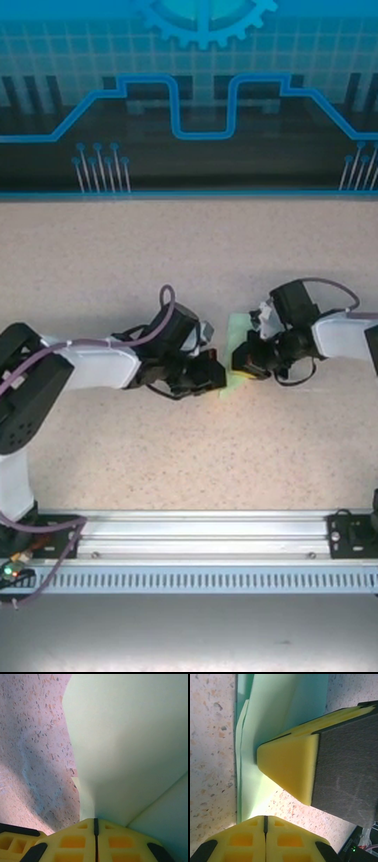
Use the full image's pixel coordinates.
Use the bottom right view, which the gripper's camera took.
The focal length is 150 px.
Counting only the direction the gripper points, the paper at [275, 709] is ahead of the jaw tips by 0.038 m.
